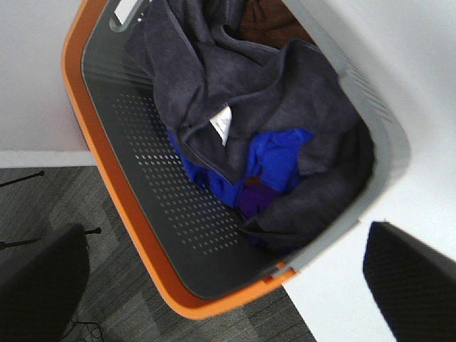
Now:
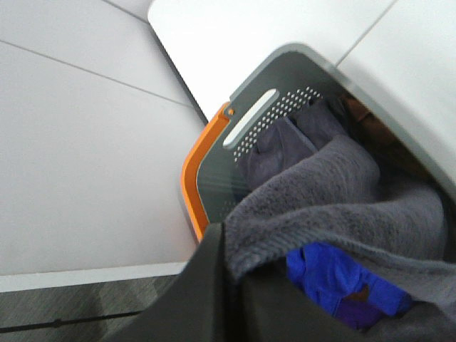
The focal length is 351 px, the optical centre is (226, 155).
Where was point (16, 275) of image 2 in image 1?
out of view
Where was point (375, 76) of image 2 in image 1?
out of view
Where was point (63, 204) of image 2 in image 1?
out of view
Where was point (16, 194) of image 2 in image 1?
out of view
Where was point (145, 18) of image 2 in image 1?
out of view
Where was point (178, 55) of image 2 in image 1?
out of view
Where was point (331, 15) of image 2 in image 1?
out of view
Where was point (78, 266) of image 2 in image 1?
out of view
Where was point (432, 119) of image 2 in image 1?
out of view
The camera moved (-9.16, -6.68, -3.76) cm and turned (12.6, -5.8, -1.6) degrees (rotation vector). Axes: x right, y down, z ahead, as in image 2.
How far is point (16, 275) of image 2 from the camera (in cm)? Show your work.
Same point in image 1: out of view, so can't triangulate
Depth ≈ 38.2 cm
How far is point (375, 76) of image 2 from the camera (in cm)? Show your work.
Same point in image 1: out of view, so can't triangulate
Depth ≈ 55.5 cm
